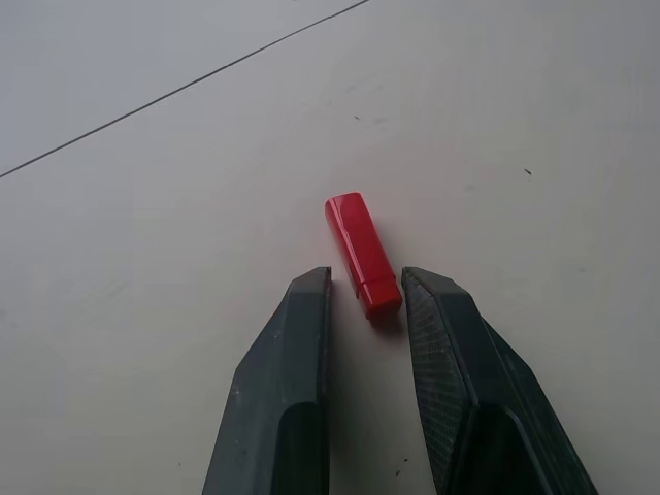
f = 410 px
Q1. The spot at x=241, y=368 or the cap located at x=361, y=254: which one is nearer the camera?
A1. spot at x=241, y=368

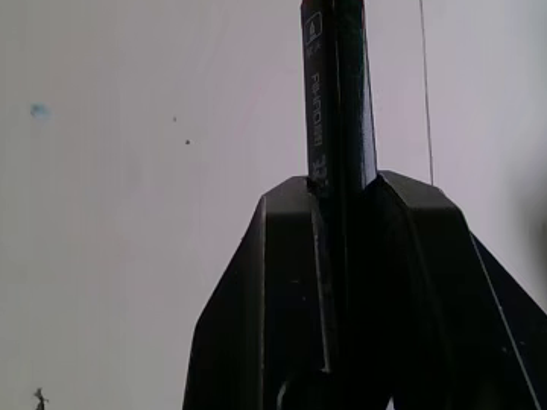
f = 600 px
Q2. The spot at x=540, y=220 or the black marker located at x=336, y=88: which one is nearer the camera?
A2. black marker located at x=336, y=88

